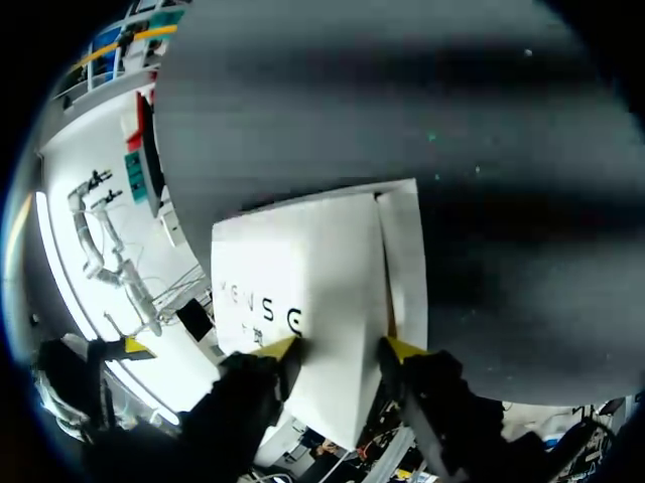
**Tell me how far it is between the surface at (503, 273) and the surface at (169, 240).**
323.9 centimeters

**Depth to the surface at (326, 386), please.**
11.0 centimeters

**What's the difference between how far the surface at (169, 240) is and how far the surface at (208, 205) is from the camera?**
194.7 centimeters

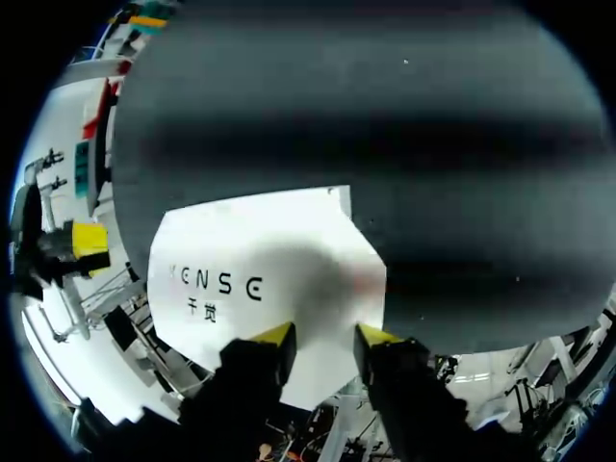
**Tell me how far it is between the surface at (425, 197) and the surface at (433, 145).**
4.0 centimeters

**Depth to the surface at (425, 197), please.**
13.2 centimeters

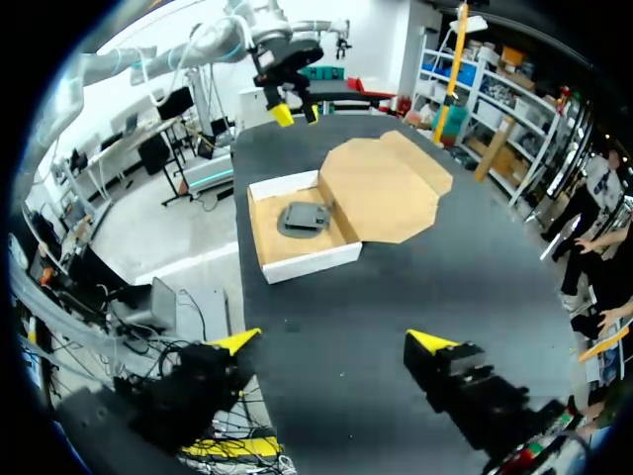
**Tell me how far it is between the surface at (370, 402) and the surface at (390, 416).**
3.5 centimeters

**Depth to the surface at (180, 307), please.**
88.7 centimeters

